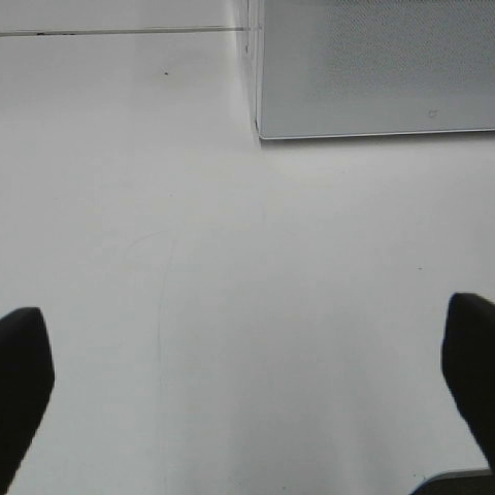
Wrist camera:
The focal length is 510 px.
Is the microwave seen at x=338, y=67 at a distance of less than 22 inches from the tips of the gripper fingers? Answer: yes
